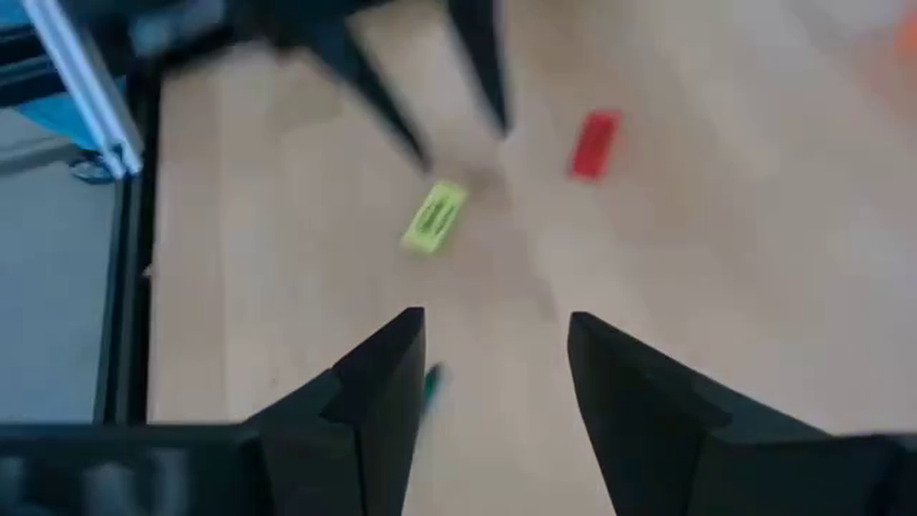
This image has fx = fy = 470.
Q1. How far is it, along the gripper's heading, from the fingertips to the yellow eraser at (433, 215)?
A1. Estimated 18.3 cm.

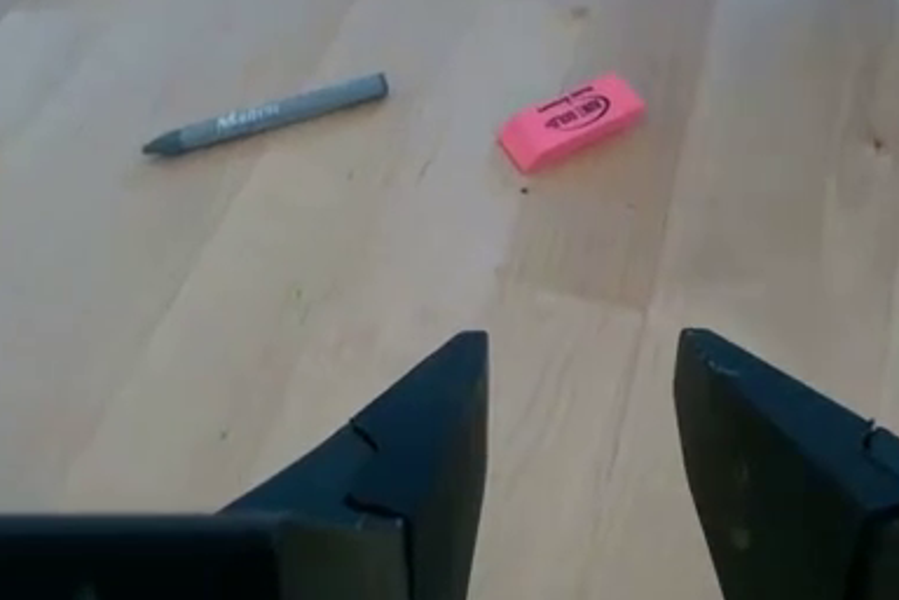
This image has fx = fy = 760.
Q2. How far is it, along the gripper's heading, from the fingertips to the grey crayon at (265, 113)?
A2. Estimated 17.7 cm.

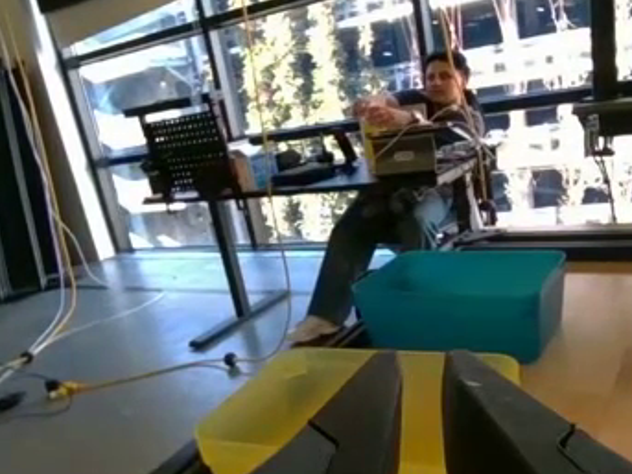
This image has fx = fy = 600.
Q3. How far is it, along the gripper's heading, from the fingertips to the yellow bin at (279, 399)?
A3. Estimated 30.3 cm.

